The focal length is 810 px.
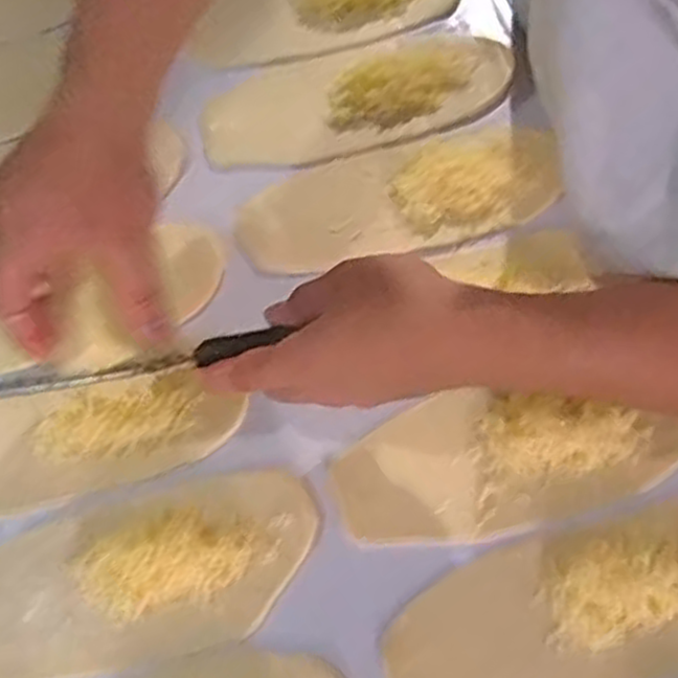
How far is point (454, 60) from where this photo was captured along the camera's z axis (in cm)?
60.3

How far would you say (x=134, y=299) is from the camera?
17.16 inches

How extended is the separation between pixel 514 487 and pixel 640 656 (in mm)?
114

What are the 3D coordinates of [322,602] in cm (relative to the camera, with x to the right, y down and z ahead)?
(-1.0, 16.9, 51.0)

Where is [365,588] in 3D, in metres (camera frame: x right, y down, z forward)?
(0.017, 0.161, 0.513)

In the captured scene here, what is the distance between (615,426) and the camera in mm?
464

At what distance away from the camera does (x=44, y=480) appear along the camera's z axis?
19.79 inches

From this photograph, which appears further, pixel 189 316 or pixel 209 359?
pixel 189 316

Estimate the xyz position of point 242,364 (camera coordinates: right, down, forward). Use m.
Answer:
(-0.050, 0.014, 0.422)

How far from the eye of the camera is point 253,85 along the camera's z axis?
621mm

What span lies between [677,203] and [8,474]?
0.410 m

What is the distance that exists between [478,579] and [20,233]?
1.005ft

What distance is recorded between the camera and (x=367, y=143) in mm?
584

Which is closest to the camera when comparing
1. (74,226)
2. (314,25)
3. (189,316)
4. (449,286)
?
(449,286)

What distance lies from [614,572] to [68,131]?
0.371 metres

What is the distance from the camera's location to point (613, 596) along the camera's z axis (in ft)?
1.397

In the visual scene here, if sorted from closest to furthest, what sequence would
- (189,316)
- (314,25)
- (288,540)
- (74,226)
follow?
(74,226) → (288,540) → (189,316) → (314,25)

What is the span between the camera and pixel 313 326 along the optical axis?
0.403 meters

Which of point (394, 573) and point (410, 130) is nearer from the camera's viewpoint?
point (394, 573)

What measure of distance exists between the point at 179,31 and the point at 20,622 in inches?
13.48

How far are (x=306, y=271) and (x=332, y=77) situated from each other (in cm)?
16.1

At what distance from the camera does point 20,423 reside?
520mm

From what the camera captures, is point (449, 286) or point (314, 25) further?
point (314, 25)
